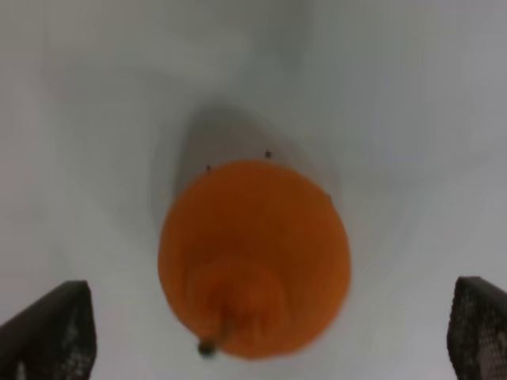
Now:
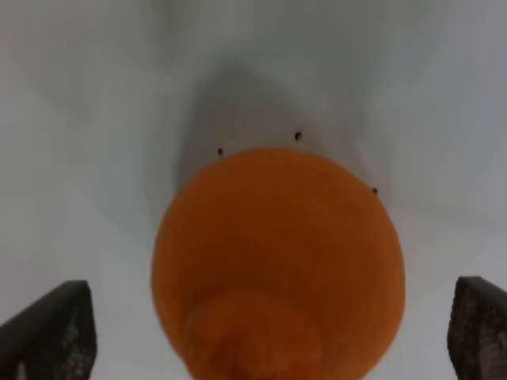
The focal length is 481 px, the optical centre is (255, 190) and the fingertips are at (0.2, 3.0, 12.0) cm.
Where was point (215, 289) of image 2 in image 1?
[209, 256]
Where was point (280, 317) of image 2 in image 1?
[256, 275]
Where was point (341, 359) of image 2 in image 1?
[300, 308]
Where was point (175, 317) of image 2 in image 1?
[178, 281]
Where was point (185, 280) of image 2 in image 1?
[186, 254]
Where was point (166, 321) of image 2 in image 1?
[170, 290]
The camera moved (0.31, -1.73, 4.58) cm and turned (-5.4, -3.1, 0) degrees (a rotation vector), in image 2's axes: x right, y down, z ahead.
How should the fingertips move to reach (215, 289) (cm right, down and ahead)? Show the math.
Match in image 1: (209, 256)
Lens distortion: small
With the camera's turn undone = (209, 256) rotated by (5.4, 3.1, 0) degrees = (235, 210)
Disparity in y = 210 − 289 = -79 px
Pixels from centre = 210 − 190 = 20 px
Depth = (focal length × move down − pixels from centre × move ahead) / disparity = (481 × (-1.73) − 20 × 4.58) / (-79) = (-832.13 − 91.6) / (-79) = -923.73 / (-79) = 11.7 cm
Right of the camera = (x − centre x) × depth / focal length = (215 − 255) × 11.7 / 481 = -1.0 cm
Down from the camera = (y − centre y) × depth / focal length = (289 − 190) × 11.7 / 481 = 2.4 cm
Offset = (right, down, depth) − fingertips = (-1.0, 2.4, 11.7) − (0.2, 3.0, 12.0) = (-1.2, -0.6, -0.3) cm
Is that point where the fingertips would close? yes
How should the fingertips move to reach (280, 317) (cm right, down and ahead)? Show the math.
Match in image 1: (256, 275)
Lens distortion: small
With the camera's turn undone = (256, 275) rotated by (5.4, 3.1, 0) degrees = (282, 229)
Disparity in y = 229 − 317 = -88 px
Pixels from centre = 229 − 190 = 39 px
Depth = (focal length × move down − pixels from centre × move ahead) / disparity = (481 × (-1.73) − 39 × 4.58) / (-88) = (-832.13 − 178.62) / (-88) = -1010.75 / (-88) = 11.5 cm
Right of the camera = (x − centre x) × depth / focal length = (280 − 255) × 11.5 / 481 = 0.6 cm
Down from the camera = (y − centre y) × depth / focal length = (317 − 190) × 11.5 / 481 = 3.0 cm
Offset = (right, down, depth) − fingertips = (0.6, 3.0, 11.5) − (0.2, 3.0, 12.0) = (0.4, 0.0, -0.5) cm
Is that point where the fingertips would close? yes
